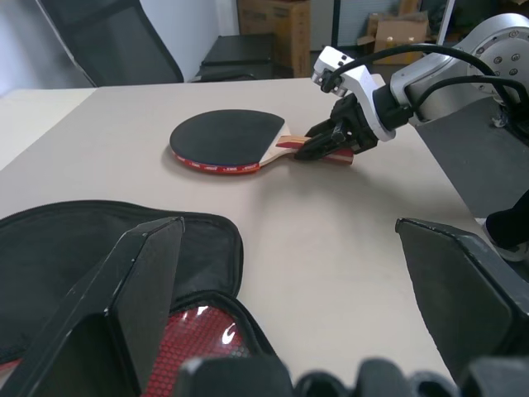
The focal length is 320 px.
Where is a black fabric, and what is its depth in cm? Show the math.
Pixel: (219, 136)
Edges: (170, 137), (274, 137)
Size in the image = 274 - 170 = 104 px
Real size: about 16.4 cm
Distance from the camera = focal length * real size / size in the image = 320 * 16.4 / 104 = 50.5 cm
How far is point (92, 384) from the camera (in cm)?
5.8
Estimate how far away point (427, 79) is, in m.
0.311
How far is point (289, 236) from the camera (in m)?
0.328
